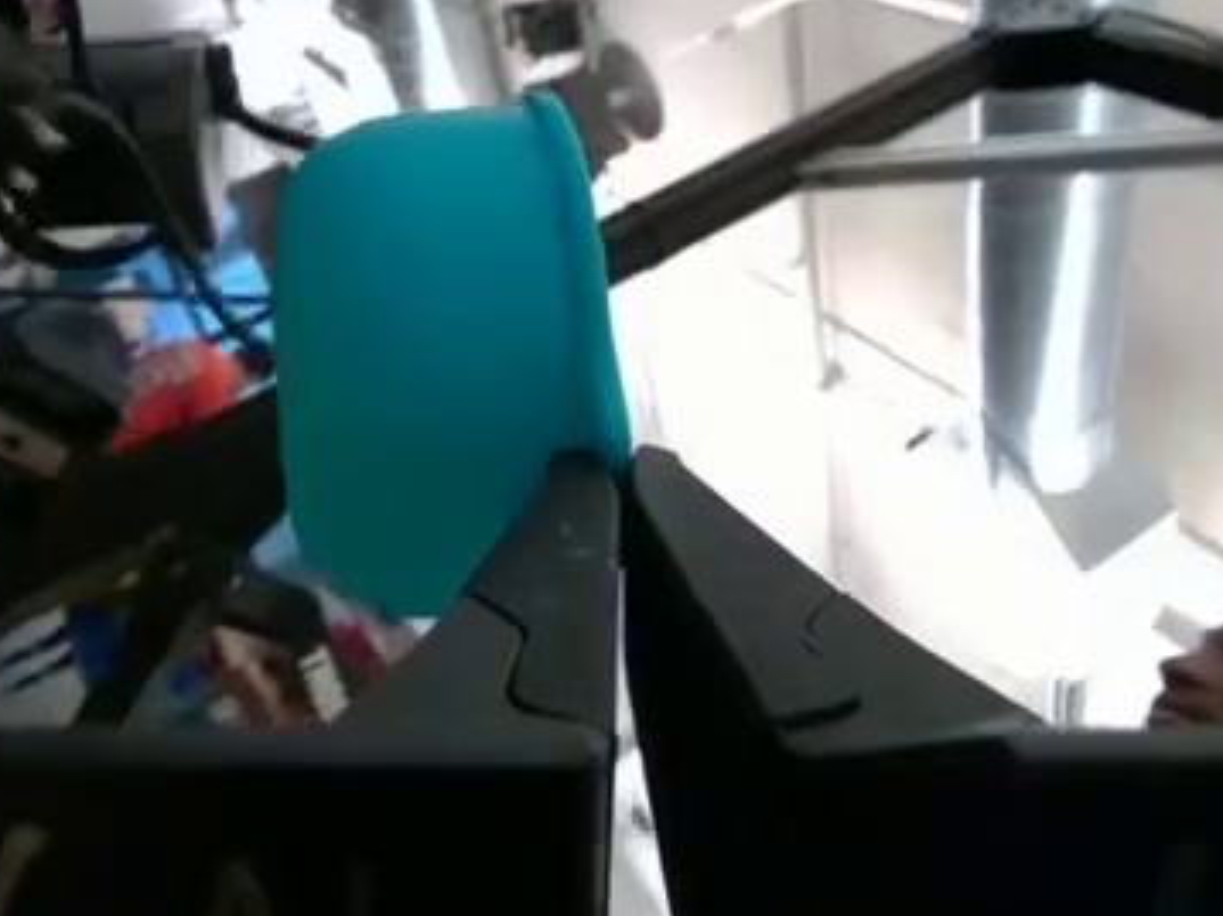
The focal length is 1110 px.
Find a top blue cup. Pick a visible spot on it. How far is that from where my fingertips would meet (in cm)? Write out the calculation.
Where the fingertips would meet: pixel (606, 515), depth ≈ 11.0 cm
Top blue cup: pixel (445, 343), depth ≈ 11.2 cm
Ahead = object depth − fingertip depth = 11.2 − 11.0 = 0.2 cm
Right of the fingertips ≈ -1.6 cm
Down from the fingertips ≈ -1.7 cm
Straight-line distance = √(ahead² + right² + down²) = √(0.2² + (-1.6)² + (-1.7)²) = 2.3 cm
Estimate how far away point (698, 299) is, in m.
3.994
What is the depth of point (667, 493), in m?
0.093
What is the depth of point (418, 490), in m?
0.112
